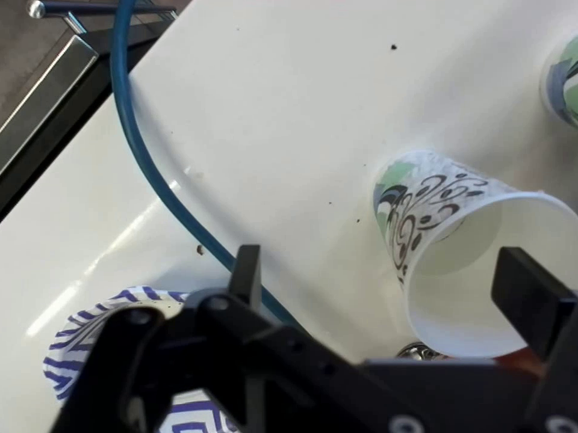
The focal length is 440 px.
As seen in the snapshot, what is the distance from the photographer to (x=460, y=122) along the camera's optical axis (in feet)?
0.927

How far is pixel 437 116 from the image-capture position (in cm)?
27.9

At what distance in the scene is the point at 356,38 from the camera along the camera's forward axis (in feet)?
0.834

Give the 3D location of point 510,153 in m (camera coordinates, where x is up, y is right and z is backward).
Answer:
(0.042, 0.149, -0.296)

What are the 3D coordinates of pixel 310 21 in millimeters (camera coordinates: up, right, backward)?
(110, 12, -248)

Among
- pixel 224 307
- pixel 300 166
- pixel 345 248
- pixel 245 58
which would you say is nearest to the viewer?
pixel 224 307

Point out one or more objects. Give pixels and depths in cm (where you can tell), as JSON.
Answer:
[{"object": "striped bowl", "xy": [68, 351], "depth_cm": 29.2}, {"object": "bench", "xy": [279, 108], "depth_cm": 26.8}, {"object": "patterned paper cup", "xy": [448, 235]}, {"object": "blue cable", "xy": [158, 178]}]

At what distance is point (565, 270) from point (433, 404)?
0.566 ft

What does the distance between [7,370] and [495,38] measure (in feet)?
1.335

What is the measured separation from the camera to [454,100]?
27.6 centimetres

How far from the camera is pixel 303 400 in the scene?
0.262 ft

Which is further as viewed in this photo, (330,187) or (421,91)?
(330,187)

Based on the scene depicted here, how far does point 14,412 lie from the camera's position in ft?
1.154

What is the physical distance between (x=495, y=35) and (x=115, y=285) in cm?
29.5

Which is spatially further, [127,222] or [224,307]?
[127,222]

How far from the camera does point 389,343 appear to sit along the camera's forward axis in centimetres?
35.9

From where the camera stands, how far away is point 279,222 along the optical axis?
302 millimetres

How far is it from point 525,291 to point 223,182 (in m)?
0.194
